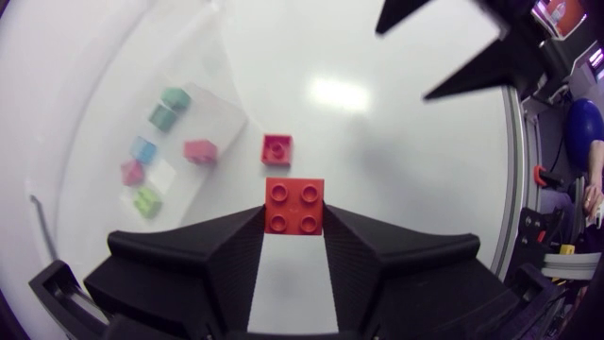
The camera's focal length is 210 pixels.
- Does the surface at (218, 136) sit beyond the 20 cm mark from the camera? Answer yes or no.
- yes
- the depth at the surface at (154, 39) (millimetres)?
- Roughly 351 mm.
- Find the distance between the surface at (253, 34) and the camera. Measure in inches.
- Maybe 12 in.
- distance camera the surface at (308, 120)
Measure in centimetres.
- Somewhere near 26 cm.
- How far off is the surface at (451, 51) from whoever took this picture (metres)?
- I'd say 0.27 m.
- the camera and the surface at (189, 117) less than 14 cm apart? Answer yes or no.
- no
